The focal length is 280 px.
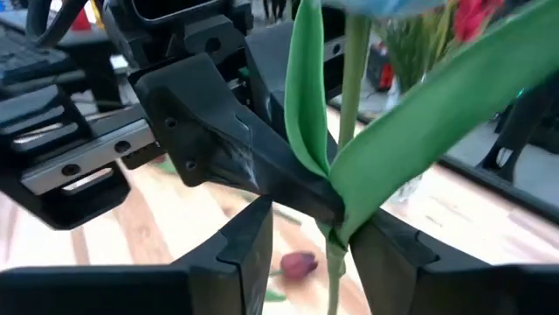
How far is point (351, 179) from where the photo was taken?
0.280ft

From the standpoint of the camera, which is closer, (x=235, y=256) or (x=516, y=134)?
(x=235, y=256)

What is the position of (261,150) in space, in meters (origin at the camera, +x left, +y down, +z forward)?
(0.008, -0.003, 0.101)

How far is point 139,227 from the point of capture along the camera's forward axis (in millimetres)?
419

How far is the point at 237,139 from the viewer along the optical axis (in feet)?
0.337

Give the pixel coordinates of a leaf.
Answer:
[410, 122]

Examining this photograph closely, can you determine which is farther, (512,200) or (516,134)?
(516,134)

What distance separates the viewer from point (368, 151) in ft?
0.261

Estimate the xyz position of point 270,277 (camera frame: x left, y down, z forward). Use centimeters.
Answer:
(1.7, 15.1, 35.6)

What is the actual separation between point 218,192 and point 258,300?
0.423m

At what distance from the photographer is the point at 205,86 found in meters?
0.109

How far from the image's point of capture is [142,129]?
122 mm

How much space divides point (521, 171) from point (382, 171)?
2.580 m

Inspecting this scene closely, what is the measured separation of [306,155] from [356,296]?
307mm

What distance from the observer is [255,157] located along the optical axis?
10.2 cm

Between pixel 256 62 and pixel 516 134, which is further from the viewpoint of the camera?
pixel 516 134

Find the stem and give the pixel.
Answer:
[336,254]

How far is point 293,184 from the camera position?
9.5 centimetres

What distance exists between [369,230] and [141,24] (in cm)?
11.8
